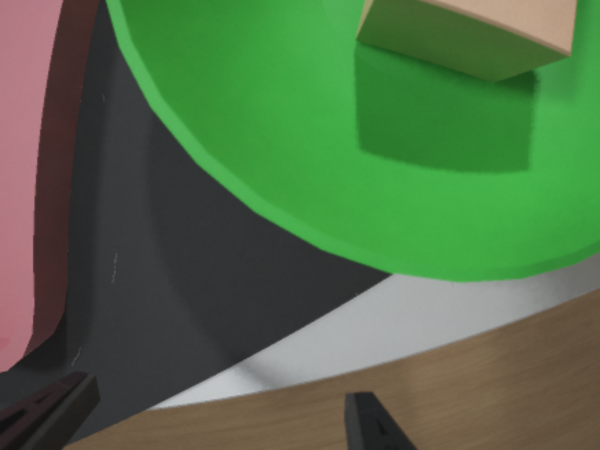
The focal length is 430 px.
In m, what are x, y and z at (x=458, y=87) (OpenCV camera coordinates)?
(0.055, -0.047, 0.138)

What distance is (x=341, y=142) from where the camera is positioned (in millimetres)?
124

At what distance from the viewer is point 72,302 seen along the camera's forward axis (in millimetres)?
159

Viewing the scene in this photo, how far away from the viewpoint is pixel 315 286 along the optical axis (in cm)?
15.6

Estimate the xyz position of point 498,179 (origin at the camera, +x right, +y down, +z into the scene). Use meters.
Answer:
(0.059, -0.013, 0.120)

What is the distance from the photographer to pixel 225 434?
44.39 inches

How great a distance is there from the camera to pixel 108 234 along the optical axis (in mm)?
154

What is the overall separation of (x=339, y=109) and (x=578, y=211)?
0.08m

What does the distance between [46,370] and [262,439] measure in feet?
3.63

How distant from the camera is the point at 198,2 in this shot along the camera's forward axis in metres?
0.11

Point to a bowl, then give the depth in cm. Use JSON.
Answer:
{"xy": [398, 128], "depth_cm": 13.4}

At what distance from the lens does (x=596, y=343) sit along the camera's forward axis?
3.521 ft

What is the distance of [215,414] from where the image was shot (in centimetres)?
111.7

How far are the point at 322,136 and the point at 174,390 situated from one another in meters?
0.12
